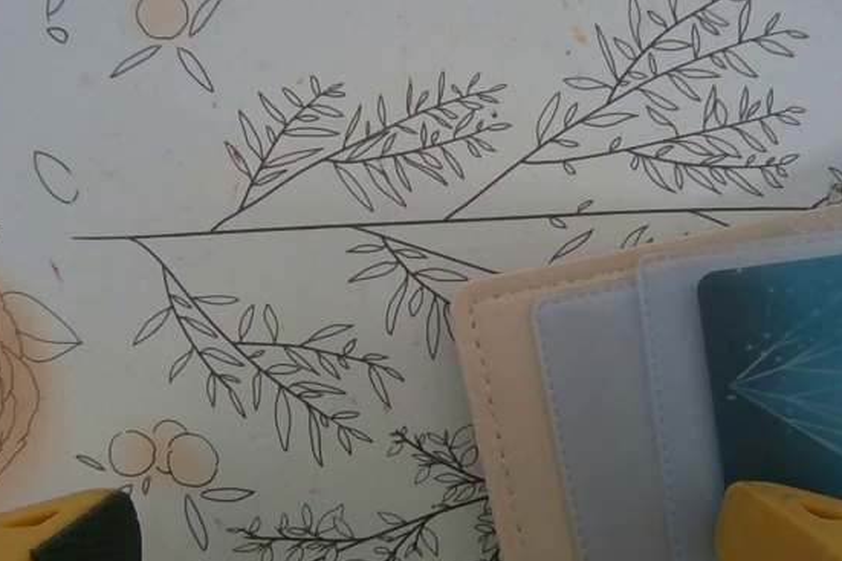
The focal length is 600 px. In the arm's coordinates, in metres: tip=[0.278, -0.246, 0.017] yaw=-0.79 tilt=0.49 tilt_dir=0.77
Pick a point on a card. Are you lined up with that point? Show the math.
Card: at (804, 337)
Where the gripper would land: (424, 499)
Gap right in the picture: about 0.062 m
Gap up in the picture: about 0.027 m
Picture right, in the arm's axes = (cos(yaw), sin(yaw)) = (cos(-0.79), sin(-0.79)) = (0.704, -0.710)
Picture up, in the arm's axes = (-sin(yaw), cos(yaw)) = (0.710, 0.704)
Move = gap right * picture right + gap up * picture up = 0.062 * (0.704, -0.710) + 0.027 * (0.710, 0.704) = (0.063, -0.025) m
New position = tip + move = (0.278, -0.246) + (0.063, -0.025) = (0.341, -0.271) m
Distance to move = sqrt(0.063^2 + (-0.025)^2) = 0.068 m
Lined up (within 0.02 m)? 0.068 >= 0.02, so no
